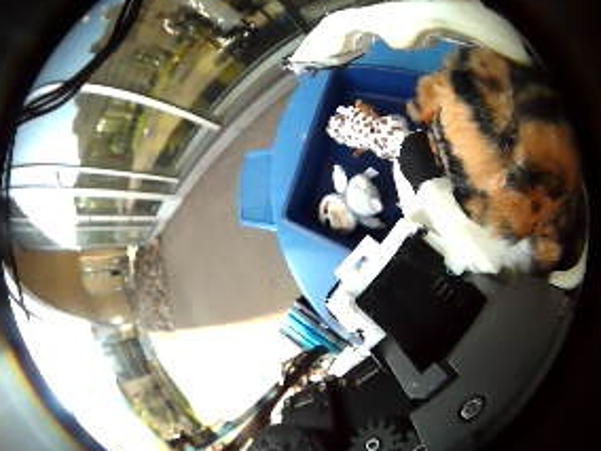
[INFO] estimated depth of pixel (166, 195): 2.0 meters.
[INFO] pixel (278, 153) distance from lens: 0.5 meters.
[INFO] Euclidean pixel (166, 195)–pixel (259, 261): 2.0 meters.
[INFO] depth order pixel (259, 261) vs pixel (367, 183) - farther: Pixel (259, 261).
